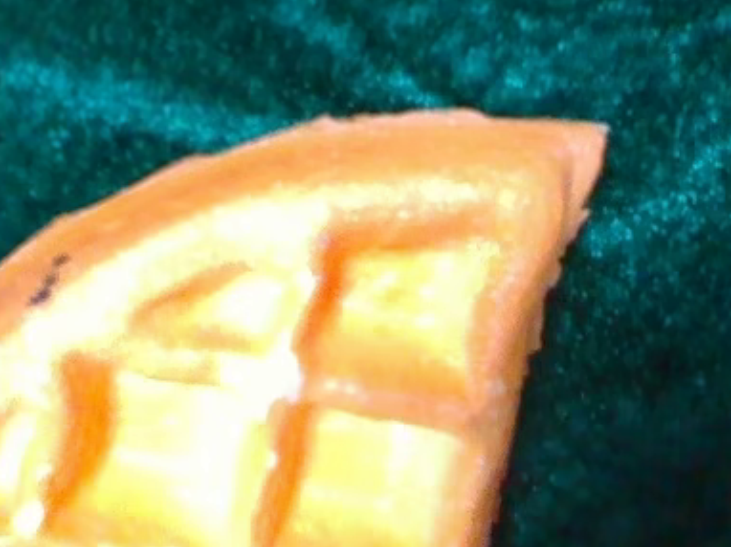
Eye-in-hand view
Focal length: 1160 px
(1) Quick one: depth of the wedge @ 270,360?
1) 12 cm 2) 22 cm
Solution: 1
